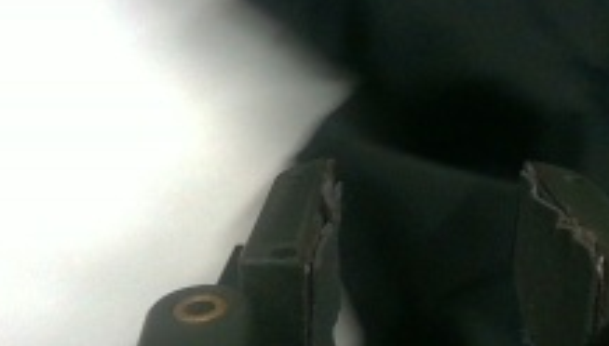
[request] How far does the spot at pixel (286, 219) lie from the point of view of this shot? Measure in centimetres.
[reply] It's roughly 8.4 cm from the lens.
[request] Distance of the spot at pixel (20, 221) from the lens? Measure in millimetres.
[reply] 166 mm, roughly.
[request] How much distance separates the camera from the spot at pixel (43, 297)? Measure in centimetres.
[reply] Close to 15.6 cm.
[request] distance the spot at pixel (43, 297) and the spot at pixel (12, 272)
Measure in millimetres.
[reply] My estimate is 11 mm.
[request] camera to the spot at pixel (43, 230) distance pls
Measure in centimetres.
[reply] 16.5 cm, roughly.
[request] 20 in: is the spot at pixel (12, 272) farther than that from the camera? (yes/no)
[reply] no
